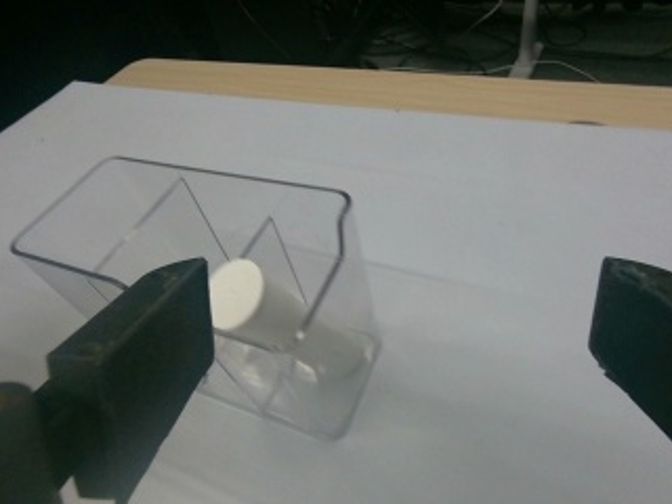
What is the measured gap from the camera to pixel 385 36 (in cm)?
179.0

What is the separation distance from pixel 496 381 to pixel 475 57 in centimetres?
159.7

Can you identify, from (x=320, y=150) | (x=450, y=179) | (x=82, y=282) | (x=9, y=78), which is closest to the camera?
(x=82, y=282)

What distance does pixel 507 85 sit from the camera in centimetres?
40.7

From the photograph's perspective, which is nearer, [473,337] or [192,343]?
[192,343]

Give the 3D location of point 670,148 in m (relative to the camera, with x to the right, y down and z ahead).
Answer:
(0.219, -0.068, 0.286)

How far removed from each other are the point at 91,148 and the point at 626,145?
17.45 inches

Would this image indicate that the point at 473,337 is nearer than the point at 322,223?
No

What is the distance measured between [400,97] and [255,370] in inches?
13.19

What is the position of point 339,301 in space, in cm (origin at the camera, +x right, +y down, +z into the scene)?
(0.1, 1.8, 17.1)

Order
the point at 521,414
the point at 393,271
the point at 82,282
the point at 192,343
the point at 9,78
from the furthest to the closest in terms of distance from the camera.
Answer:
1. the point at 9,78
2. the point at 393,271
3. the point at 521,414
4. the point at 82,282
5. the point at 192,343

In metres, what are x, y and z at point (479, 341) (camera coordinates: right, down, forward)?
(0.073, 0.045, 0.227)

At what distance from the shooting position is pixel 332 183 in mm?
329

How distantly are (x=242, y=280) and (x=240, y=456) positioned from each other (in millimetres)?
98

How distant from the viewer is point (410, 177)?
31.8 centimetres

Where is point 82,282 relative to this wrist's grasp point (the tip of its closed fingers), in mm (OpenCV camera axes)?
(-106, 5, 58)

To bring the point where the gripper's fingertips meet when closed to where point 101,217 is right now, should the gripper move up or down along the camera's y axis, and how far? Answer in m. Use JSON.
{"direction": "up", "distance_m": 0.022}

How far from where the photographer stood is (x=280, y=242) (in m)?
0.201

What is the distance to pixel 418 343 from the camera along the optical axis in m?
0.233

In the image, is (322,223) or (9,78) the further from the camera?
(9,78)

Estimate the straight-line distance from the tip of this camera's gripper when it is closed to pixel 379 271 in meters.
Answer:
0.158

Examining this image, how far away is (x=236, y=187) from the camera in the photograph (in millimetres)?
192

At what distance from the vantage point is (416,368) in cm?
22.4

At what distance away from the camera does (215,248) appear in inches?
8.91

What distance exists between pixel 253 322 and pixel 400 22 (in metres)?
1.945

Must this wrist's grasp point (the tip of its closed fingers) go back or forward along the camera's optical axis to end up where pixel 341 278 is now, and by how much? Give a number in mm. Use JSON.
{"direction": "forward", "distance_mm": 55}

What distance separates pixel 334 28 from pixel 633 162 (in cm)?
157.5
